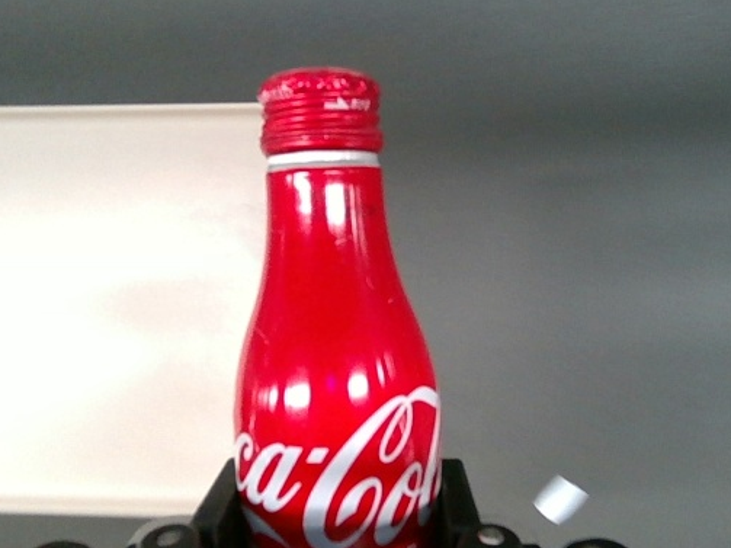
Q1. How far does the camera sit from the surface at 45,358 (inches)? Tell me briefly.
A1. From the viewpoint of this photo, the surface at 45,358 is 14.5 in away.

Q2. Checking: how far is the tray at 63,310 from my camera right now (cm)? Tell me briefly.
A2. The camera is separated from the tray at 63,310 by 36.3 cm.

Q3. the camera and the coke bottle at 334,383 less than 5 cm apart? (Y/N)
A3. N

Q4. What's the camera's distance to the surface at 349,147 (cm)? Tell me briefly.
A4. The distance between the lens and the surface at 349,147 is 12.1 cm.

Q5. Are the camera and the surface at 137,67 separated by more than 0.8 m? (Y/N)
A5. N

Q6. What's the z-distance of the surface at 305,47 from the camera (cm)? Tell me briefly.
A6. The distance from the camera to the surface at 305,47 is 33.2 cm.

